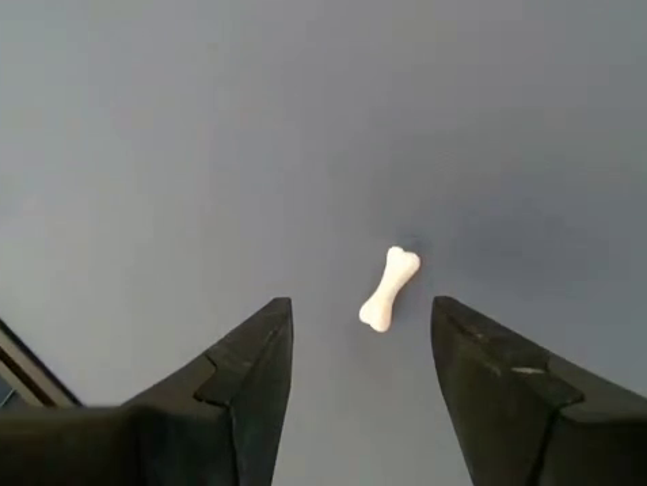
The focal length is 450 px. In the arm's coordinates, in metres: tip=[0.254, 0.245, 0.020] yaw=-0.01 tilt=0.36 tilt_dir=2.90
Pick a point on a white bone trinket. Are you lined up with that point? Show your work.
White bone trinket: pixel (387, 287)
Where the gripper would land: (391, 278)
Error right in the picture ≈ -0.001 m
Error up in the picture ≈ -0.002 m
Picture right, in the arm's axes = (cos(yaw), sin(yaw)) = (cos(-0.01), sin(-0.01)) = (1.000, -0.010)
Picture up, in the arm's axes = (-sin(yaw), cos(yaw)) = (0.010, 1.000)
Move = error right * picture right + error up * picture up = -0.001 * (1.000, -0.010) + (-0.002) * (0.010, 1.000) = (-0.001, -0.002) m
Target = tip + move = (0.254, 0.245) + (-0.001, -0.002) = (0.253, 0.243) m
Length of the move = sqrt((-0.001)^2 + (-0.002)^2) = 0.002 m
Lined up (within 0.02 m)? 0.002 < 0.02, so yes
